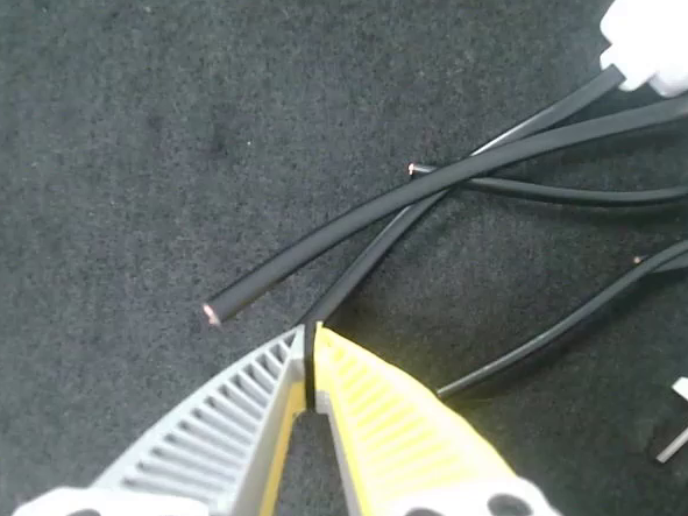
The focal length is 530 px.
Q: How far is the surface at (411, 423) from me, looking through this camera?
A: Approx. 88 mm.
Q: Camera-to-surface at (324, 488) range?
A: Approx. 134 mm.
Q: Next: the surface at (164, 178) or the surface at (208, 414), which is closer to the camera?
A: The surface at (208, 414).
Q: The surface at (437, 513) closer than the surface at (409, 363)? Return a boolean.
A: True
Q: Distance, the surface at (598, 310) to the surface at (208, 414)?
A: Approx. 97 mm.
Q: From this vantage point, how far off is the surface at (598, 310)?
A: Approx. 134 mm.
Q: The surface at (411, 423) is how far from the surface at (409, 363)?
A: Approx. 48 mm.
